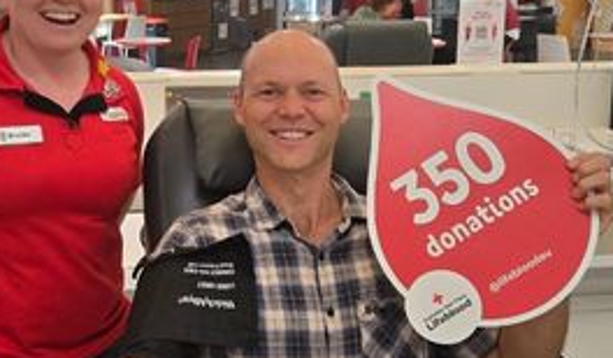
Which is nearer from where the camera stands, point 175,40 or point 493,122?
point 493,122

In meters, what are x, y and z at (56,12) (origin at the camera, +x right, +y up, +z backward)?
(-0.37, 0.25, -1.61)

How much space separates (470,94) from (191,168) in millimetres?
1827

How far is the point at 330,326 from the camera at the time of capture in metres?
1.70

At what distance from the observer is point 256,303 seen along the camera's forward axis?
1668 mm

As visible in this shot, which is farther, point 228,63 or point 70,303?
point 228,63

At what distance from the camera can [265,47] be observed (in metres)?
1.73

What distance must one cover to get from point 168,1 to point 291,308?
11038 millimetres

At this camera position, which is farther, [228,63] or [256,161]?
[228,63]

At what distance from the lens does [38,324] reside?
1660 mm

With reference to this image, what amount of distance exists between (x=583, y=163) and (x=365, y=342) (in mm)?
419

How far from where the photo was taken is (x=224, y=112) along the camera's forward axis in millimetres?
1856

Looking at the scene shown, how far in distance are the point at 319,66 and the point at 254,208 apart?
0.24 meters

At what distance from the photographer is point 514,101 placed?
11.8 feet

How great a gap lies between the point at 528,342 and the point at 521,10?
760 centimetres

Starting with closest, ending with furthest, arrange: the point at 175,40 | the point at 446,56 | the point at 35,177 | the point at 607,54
the point at 35,177
the point at 607,54
the point at 446,56
the point at 175,40

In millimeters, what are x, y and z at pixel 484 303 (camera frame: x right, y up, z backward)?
(255, -180, -1624)

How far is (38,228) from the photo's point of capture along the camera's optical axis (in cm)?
162

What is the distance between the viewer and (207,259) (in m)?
1.68

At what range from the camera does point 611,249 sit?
3.05 meters

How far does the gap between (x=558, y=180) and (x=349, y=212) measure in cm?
33

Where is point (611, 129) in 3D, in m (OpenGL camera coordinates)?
(0.98, 0.16, -3.68)

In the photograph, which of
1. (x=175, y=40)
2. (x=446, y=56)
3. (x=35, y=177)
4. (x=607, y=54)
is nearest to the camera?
(x=35, y=177)
